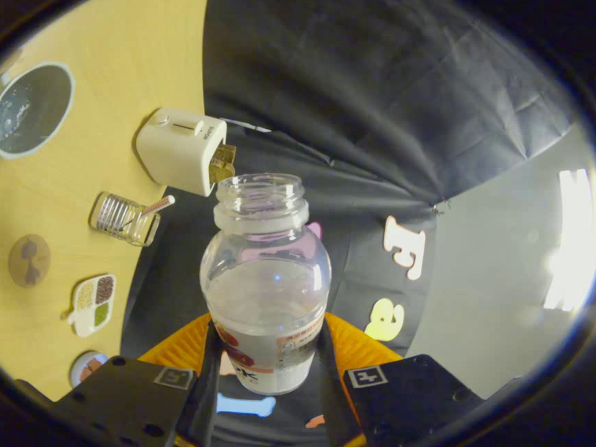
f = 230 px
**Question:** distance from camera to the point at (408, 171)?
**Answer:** About 105 cm

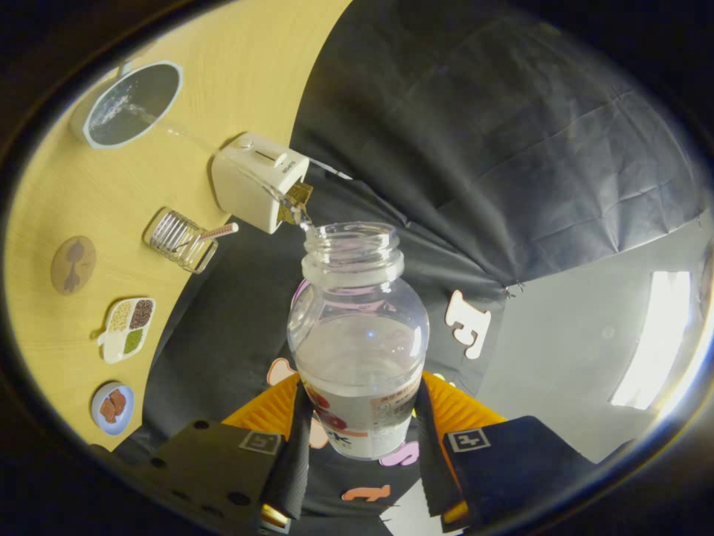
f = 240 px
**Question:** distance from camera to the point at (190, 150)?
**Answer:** About 29 cm

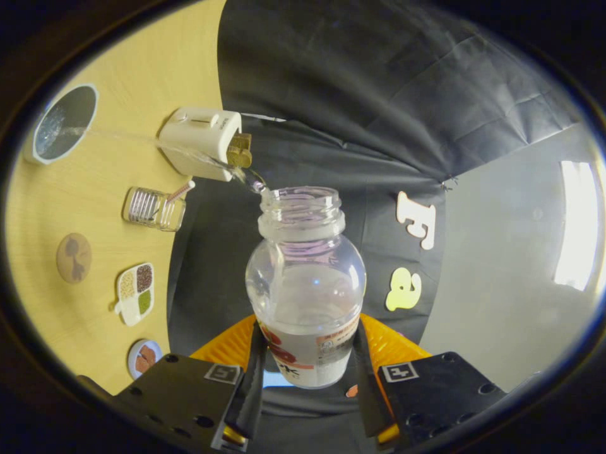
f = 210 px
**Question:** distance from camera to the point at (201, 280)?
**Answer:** About 69 cm

